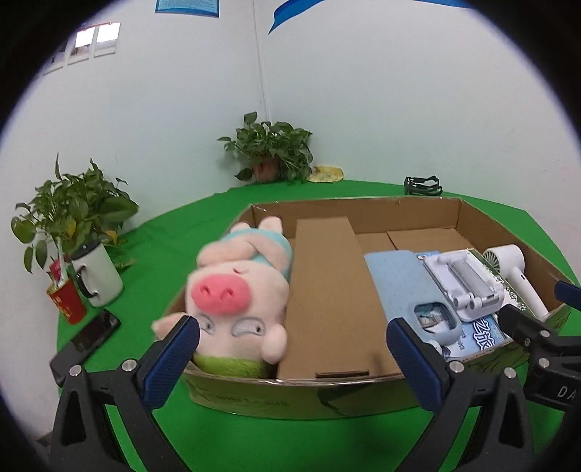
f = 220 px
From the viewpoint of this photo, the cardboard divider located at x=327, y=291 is 0.194 meters away.
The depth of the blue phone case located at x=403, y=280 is 0.216 meters.
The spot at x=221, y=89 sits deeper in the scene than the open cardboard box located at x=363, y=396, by 0.806 meters.
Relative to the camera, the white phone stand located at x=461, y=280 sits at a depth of 0.187 meters.
